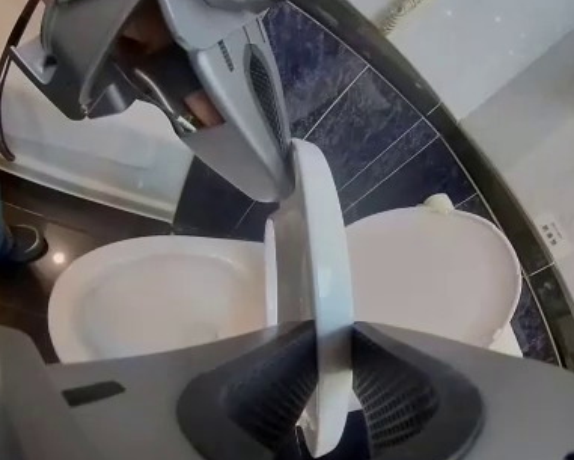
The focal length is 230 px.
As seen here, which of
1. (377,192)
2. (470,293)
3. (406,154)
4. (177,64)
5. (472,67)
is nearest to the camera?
(177,64)

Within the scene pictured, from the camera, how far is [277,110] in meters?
0.14

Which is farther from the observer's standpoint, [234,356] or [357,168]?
[357,168]

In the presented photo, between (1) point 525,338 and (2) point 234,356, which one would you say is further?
(1) point 525,338

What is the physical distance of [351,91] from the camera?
44.8 cm

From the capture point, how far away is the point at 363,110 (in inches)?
19.42

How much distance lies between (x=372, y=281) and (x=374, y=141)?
397mm

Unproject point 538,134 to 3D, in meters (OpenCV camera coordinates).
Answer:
(0.569, -0.213, 0.297)

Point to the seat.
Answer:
[308, 251]

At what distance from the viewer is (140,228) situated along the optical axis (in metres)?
0.83

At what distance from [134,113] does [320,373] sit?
0.68 meters

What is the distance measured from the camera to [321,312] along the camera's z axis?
4.18 inches

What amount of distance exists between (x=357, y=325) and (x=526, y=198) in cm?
54.6

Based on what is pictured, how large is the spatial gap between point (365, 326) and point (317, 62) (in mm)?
487

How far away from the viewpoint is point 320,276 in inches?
4.29

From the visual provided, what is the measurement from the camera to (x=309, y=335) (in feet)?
0.34

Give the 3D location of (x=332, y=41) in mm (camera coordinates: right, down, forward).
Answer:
(73, -368, 354)

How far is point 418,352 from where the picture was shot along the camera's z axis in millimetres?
68
